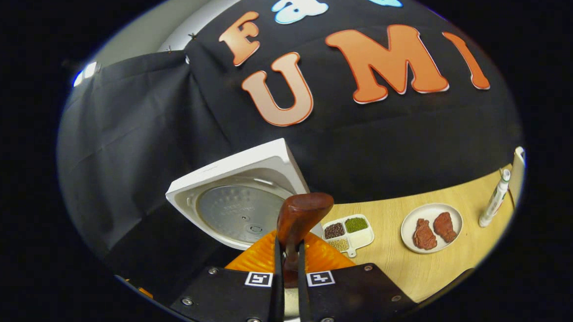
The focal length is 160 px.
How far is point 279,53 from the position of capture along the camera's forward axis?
453 millimetres

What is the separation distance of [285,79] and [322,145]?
31.5 centimetres

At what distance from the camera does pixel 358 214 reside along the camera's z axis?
1.582ft

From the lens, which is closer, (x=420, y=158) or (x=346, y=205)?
(x=420, y=158)

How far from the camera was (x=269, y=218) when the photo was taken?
233mm

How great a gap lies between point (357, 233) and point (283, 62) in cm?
70.2

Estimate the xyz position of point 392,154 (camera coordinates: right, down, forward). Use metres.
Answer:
(0.378, -0.024, 0.472)

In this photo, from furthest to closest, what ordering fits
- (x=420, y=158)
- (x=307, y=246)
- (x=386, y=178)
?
(x=386, y=178) → (x=420, y=158) → (x=307, y=246)

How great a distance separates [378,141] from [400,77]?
10.52 inches

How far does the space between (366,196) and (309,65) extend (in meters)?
0.625

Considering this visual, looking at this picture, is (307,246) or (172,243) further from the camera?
(172,243)

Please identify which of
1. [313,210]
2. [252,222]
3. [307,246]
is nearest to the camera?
[313,210]

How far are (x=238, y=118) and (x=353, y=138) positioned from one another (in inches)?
18.98

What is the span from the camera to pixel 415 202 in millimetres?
404

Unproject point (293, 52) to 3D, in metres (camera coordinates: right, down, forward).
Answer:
(0.023, -0.430, 0.430)

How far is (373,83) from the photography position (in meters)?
0.383

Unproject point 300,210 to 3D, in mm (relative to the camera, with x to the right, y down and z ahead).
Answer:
(8, 31, 82)

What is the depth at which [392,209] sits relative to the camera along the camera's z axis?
447 millimetres

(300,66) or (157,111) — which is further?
(157,111)

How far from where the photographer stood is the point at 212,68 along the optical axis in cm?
57.9

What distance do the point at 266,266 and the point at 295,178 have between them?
0.103 meters

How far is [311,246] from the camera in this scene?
0.102 metres

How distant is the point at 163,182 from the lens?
2.169 feet
